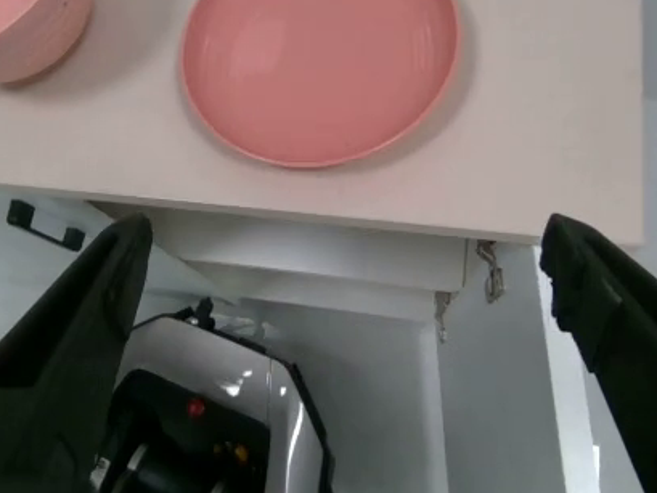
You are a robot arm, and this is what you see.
Q: Point (x=619, y=347) — depth?
A: about 3.8 inches
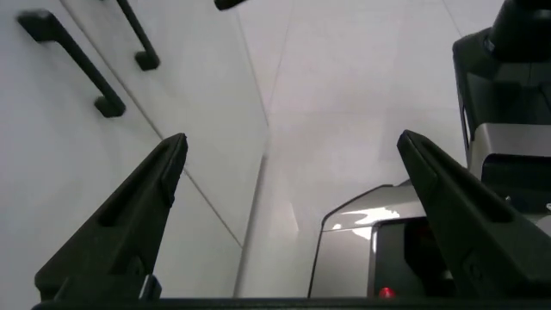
Q: Point (x=89, y=15) — depth?
A: about 11.0 inches
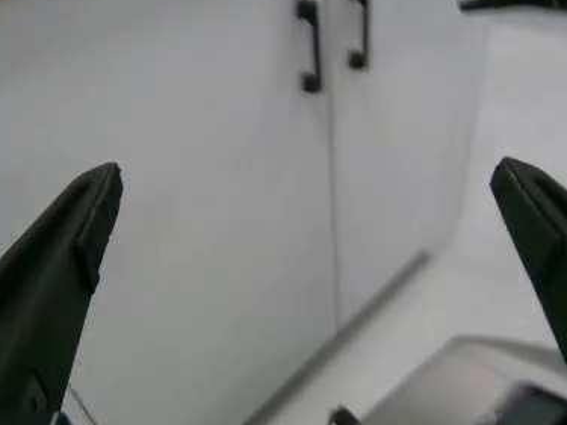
Q: Point (x=198, y=65) — depth?
A: about 17.3 inches
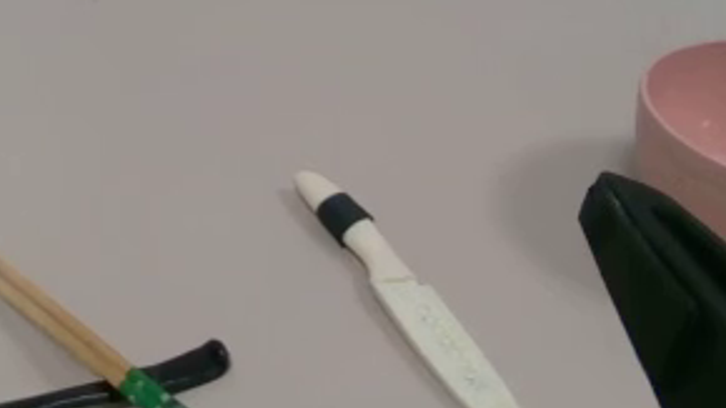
Q: Point (x=176, y=379) — depth?
A: about 14.0 inches
